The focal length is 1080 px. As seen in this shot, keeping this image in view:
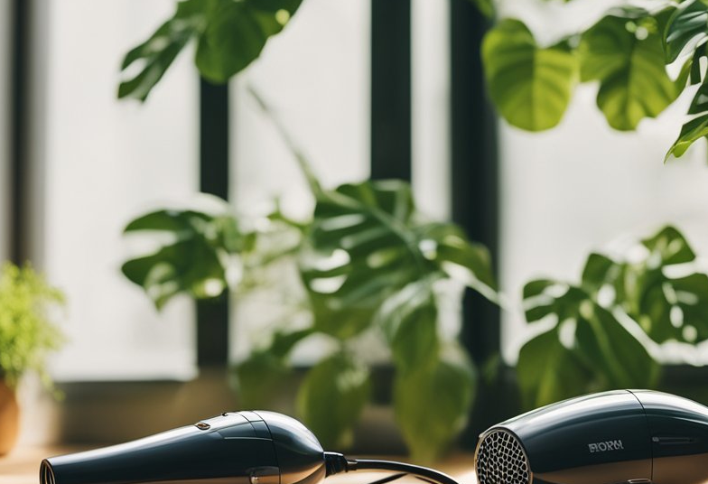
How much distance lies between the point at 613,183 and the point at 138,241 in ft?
2.49

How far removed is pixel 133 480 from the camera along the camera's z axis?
0.75 meters

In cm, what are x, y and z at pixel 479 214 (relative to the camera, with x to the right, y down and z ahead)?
(18, -4, 155)

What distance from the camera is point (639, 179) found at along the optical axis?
1.47 meters

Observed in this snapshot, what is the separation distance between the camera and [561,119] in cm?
129

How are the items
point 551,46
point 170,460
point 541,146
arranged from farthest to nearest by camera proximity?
point 541,146 → point 551,46 → point 170,460

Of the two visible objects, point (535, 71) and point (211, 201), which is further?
point (211, 201)

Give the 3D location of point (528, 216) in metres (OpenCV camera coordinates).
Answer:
(0.25, -0.04, 1.55)

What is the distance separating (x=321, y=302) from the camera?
56.2 inches

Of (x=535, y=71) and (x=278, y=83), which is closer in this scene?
(x=535, y=71)

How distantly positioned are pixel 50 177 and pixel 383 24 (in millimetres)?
623

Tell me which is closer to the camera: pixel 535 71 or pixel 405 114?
pixel 535 71

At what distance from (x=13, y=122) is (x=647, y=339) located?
43.4 inches

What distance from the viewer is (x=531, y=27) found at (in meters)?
1.51

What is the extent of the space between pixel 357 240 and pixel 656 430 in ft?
1.92

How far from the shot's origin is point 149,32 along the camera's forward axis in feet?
5.86

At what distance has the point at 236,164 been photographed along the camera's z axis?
5.57 feet

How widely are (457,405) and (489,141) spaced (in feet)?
1.45

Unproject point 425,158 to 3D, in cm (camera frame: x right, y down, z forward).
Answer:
(11, -12, 160)

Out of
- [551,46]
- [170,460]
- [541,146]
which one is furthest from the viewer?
[541,146]

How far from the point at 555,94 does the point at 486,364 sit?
1.37ft

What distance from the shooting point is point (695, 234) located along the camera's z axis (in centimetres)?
143

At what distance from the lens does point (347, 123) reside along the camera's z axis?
1.65 m
